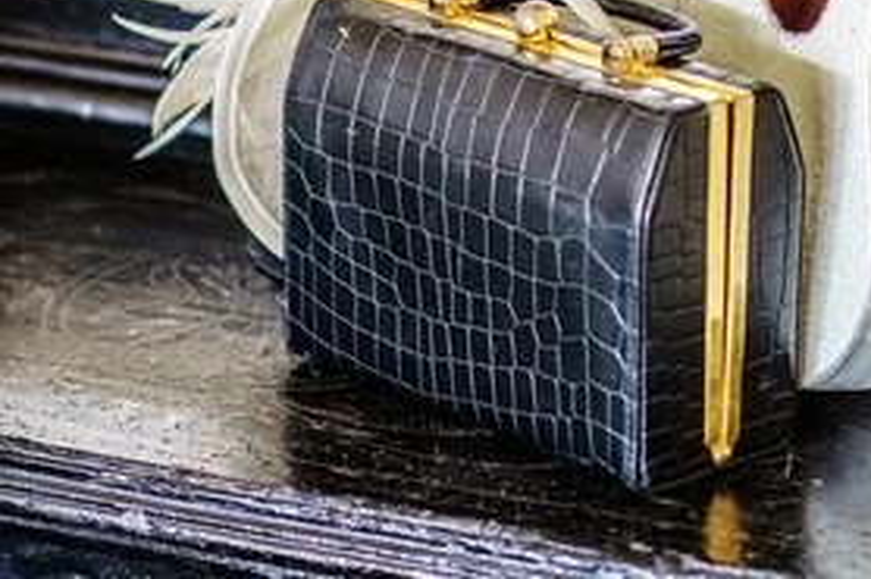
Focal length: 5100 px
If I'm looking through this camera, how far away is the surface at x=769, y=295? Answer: I'd estimate 183.7 centimeters.
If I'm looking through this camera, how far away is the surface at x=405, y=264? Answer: I'd estimate 188.2 centimeters.
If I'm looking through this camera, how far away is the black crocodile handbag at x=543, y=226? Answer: I'd estimate 181.4 centimeters.
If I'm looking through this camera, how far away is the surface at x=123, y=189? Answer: I'd estimate 216.9 centimeters.
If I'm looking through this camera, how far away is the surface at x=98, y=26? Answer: I'd estimate 222.3 centimeters.
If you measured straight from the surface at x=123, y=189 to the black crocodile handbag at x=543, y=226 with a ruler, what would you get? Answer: It comes to 40.1 centimeters.
